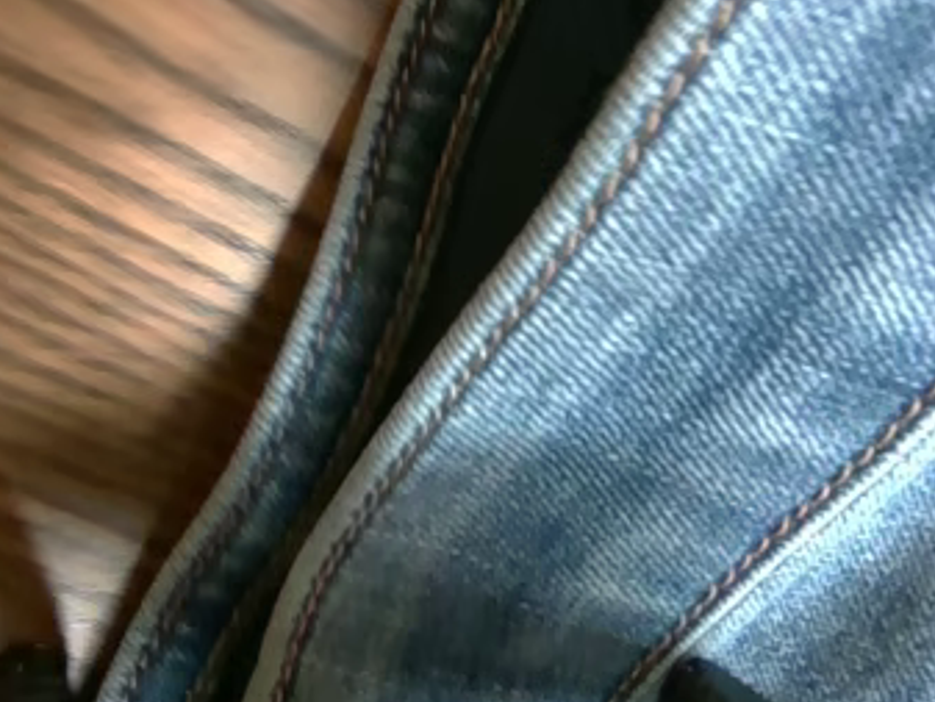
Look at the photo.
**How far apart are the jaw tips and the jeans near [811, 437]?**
5.2 cm

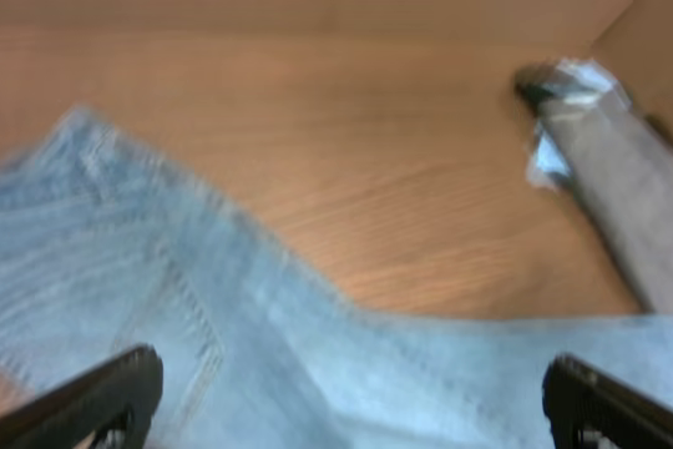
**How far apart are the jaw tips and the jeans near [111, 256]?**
35.4 cm

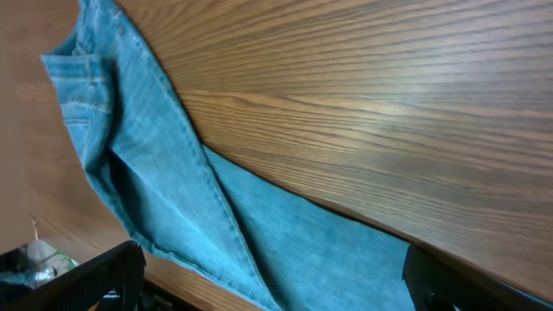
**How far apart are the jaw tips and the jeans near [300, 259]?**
28.5 cm

